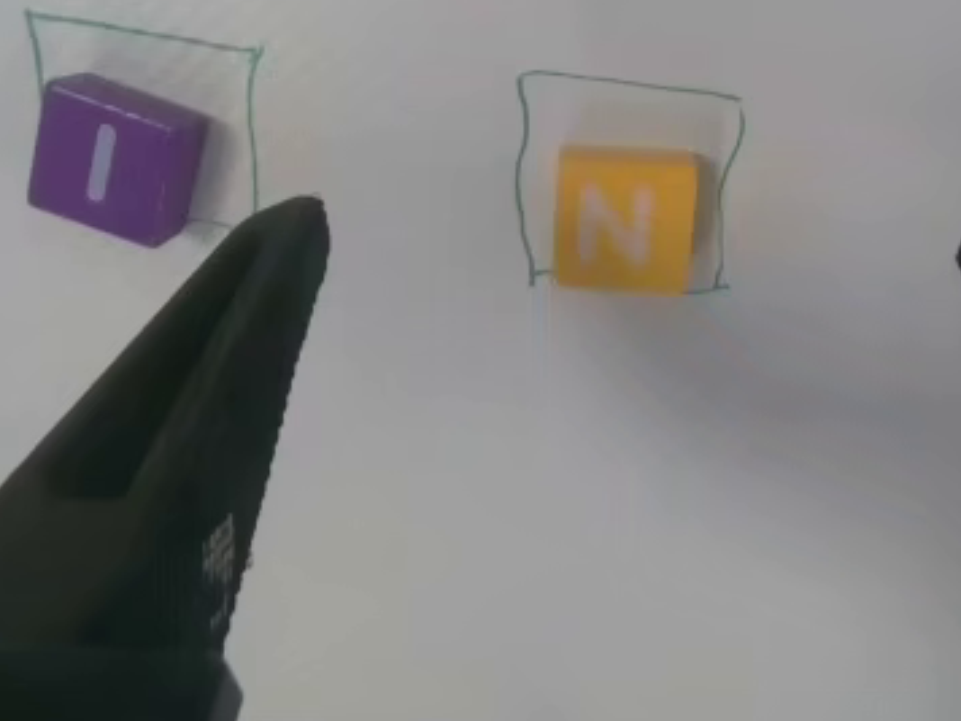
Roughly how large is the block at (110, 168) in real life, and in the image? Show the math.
Actual size ~ 3.1 cm
Endpoints: (91, 226), (137, 91)
Apparent size = sqrt((137 - 91)**2 + (226 - 91)**2) = 143 px
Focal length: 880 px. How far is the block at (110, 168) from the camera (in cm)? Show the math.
Depth = focal length * actual size / apparent size = 880 * 3.1 / 143 = 19.1 cm
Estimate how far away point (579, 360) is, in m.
0.21
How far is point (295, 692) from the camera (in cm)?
25.0
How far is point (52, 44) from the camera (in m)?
0.19
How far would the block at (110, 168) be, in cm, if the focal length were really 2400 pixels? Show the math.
Depth = focal length * actual size / apparent size = 2400 * 3.1 / 143 = 52.0 cm
